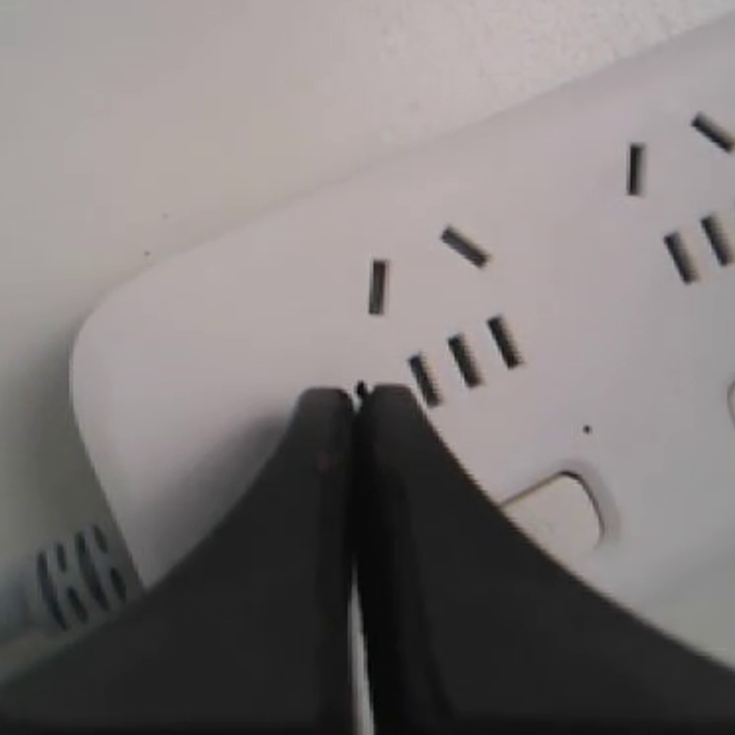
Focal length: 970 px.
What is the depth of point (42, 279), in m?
0.152
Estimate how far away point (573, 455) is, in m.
0.136
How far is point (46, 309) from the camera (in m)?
0.152
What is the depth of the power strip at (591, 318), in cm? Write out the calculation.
True size ≈ 6.9 cm
Edge pixels: (503, 114), (698, 564)
Size in pixels = √((698 − 503)² + (564 − 114)²) = 490 px
Distance from the camera = focal length × true size ÷ size in pixels = 970 × 6.9 ÷ 490 = 13.7 cm
